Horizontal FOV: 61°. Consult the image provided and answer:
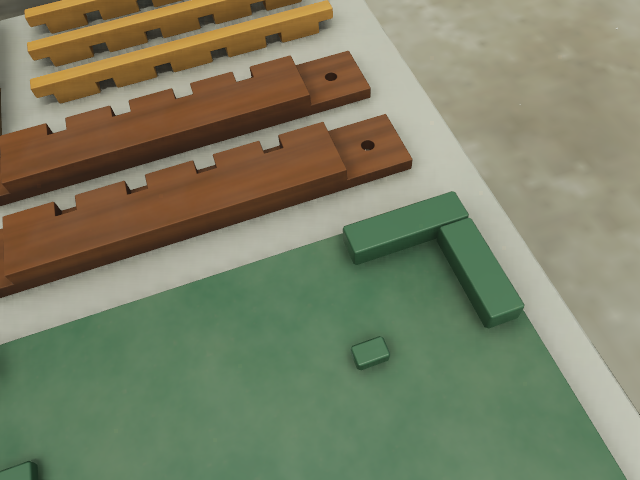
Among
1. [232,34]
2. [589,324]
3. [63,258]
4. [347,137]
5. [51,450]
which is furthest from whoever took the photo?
[589,324]

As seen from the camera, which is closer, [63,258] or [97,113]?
[63,258]

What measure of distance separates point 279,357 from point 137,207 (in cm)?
13.0

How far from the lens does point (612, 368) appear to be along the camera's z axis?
110.1cm

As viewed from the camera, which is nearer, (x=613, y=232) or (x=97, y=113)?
(x=97, y=113)

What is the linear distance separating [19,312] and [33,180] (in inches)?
3.51

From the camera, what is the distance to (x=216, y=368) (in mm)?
282

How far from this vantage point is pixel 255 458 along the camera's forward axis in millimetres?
257

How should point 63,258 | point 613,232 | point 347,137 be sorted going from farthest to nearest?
point 613,232 > point 347,137 > point 63,258

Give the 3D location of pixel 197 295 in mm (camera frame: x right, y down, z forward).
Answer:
(-69, 31, 305)

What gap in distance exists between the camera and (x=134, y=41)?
0.441 metres

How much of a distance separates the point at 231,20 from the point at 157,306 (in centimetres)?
26.9

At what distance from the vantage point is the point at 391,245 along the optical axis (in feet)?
0.994

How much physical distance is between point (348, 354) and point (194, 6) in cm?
31.3

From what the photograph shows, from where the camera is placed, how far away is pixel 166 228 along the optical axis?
324mm

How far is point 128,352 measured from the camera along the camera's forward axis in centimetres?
28.9

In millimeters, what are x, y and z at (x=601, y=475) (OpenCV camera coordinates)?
(127, 106, 245)

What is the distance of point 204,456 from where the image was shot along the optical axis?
25.9cm

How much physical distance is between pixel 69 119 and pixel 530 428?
343 mm

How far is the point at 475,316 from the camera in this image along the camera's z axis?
289mm

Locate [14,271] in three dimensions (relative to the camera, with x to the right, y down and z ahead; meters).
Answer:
(-0.175, 0.018, 0.311)

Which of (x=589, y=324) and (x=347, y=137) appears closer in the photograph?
(x=347, y=137)

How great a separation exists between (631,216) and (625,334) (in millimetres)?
313
